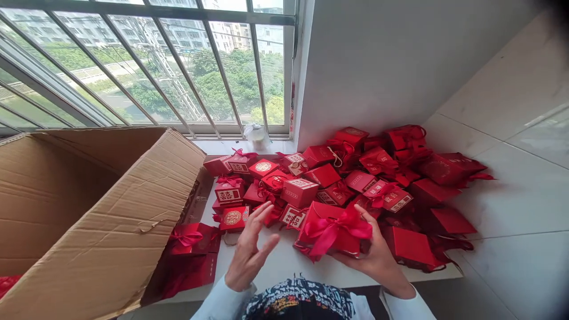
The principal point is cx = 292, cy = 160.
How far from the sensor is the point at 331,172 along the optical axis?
537 millimetres

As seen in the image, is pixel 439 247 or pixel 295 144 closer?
pixel 439 247

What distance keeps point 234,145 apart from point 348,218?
0.86 meters

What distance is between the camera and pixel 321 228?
0.22m

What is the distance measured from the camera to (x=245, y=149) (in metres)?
0.91

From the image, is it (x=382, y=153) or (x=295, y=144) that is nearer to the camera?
(x=382, y=153)

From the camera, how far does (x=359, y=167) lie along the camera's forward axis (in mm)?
576

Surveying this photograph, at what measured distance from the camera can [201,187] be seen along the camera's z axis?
2.064 feet

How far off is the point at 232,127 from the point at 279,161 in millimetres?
359

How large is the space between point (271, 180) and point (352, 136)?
1.217ft

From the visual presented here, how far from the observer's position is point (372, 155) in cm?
49.2

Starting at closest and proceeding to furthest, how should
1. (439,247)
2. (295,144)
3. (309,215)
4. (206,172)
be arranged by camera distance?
(309,215), (439,247), (206,172), (295,144)

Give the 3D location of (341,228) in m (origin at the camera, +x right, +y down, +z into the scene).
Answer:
(0.078, 0.145, 0.226)

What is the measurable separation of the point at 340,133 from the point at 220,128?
2.062 feet

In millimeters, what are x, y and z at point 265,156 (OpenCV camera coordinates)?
(-145, -25, 731)

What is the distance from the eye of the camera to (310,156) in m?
0.56

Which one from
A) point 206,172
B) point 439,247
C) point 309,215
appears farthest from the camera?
point 206,172

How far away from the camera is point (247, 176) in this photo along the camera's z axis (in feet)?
2.26

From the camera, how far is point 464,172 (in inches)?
16.06

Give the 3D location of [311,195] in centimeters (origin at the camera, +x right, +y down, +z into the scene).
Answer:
(6.2, 17.0, 50.6)

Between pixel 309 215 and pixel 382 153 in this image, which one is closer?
pixel 309 215

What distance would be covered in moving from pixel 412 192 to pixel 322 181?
0.31 meters

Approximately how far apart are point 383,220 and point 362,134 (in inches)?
17.42
